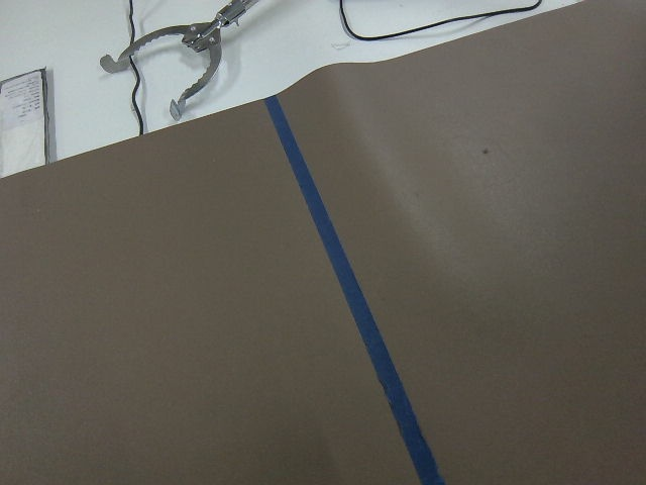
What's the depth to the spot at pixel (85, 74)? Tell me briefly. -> Roughly 56.9 centimeters.
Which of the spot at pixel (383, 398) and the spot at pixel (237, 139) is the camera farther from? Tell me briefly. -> Farther: the spot at pixel (237, 139)
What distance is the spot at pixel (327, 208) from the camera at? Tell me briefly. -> Looks like 30.4 centimeters.
